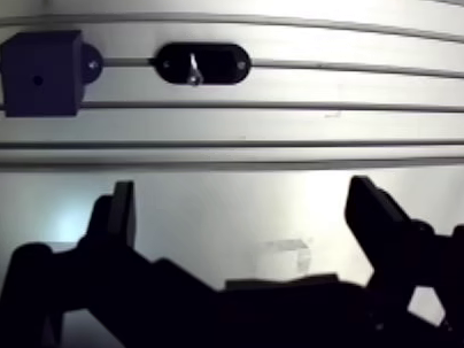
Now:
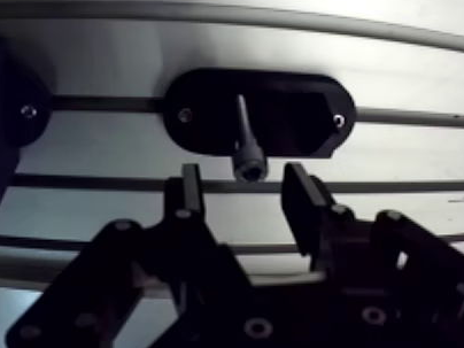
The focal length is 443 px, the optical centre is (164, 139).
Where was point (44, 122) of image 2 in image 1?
[99, 71]
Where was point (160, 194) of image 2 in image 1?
[156, 109]
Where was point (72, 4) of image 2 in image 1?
[113, 15]
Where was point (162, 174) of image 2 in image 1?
[156, 97]
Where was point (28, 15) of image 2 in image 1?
[92, 20]
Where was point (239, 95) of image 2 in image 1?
[191, 53]
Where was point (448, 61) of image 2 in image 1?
[303, 33]
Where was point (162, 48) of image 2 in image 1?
[155, 34]
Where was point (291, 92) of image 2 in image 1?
[215, 51]
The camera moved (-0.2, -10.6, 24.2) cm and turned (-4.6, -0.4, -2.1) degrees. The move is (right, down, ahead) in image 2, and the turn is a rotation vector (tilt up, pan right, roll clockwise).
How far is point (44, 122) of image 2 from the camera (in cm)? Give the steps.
In image 1: (99, 71)
Lens distortion: small
Corrected for the turn = (99, 71) rotated by (4.6, 0.4, 2.1) degrees = (104, 32)
Disparity in y = 32 − 122 = -90 px
Pixels from centre = 32 − 139 = -107 px
Depth = (focal length × move down − pixels from centre × move ahead) ÷ disparity = (443 × (-10.6) − (-107) × 24.2) ÷ (-90) = (-4695.8 − (-2589.4)) ÷ (-90) = -2106.4 ÷ (-90) = 23.4 cm
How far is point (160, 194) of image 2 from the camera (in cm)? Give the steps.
In image 1: (156, 109)
Lens distortion: small
Corrected for the turn = (156, 109) rotated by (4.6, 0.4, 2.1) degrees = (161, 73)
Disparity in y = 73 − 194 = -121 px
Pixels from centre = 73 − 139 = -66 px
Depth = (focal length × move down − pixels from centre × move ahead) ÷ disparity = (443 × (-10.6) − (-66) × 24.2) ÷ (-121) = (-4695.8 − (-1597.2)) ÷ (-121) = -3098.6 ÷ (-121) = 25.6 cm
